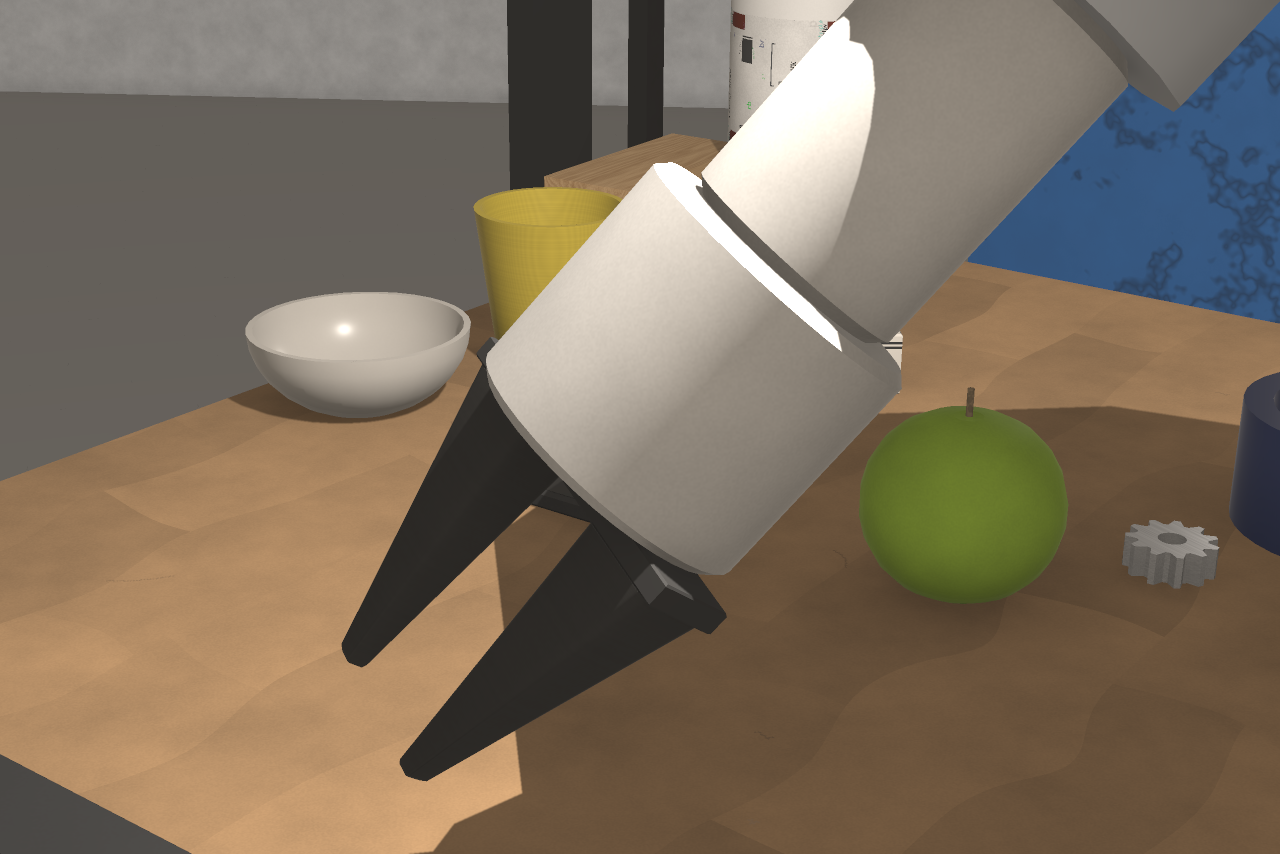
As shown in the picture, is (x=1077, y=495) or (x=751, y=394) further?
(x=1077, y=495)

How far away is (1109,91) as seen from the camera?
0.377 m

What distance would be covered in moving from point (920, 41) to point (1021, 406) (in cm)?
51.4

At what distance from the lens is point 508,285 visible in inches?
33.99

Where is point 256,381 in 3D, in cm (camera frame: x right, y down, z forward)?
(-53.5, -6.3, 266.7)

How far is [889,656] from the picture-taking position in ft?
2.109

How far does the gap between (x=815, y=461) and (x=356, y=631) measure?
11.8cm

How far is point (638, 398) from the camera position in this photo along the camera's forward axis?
375 millimetres

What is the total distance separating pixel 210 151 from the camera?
393.8 centimetres

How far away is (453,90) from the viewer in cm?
440.3

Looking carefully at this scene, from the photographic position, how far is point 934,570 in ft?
2.140

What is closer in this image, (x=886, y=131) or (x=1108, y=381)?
(x=886, y=131)

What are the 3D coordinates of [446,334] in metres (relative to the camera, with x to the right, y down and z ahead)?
(-0.089, -0.042, 0.878)

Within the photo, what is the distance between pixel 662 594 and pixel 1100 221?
109.1 centimetres

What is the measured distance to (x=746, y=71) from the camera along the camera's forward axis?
95.6 centimetres

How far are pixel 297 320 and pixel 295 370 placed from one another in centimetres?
7.6

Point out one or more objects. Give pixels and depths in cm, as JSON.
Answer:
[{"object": "gear", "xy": [1170, 553], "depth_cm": 69.3}]

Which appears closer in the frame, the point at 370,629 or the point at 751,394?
the point at 751,394
